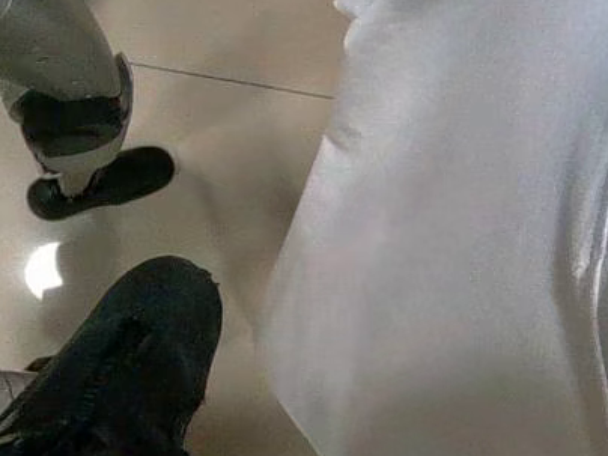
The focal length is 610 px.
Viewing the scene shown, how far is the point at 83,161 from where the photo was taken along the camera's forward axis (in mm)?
553

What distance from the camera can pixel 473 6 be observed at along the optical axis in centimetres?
22.8

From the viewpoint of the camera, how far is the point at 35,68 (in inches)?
16.72

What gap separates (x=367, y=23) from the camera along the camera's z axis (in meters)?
0.29

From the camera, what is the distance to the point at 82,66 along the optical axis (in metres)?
0.47
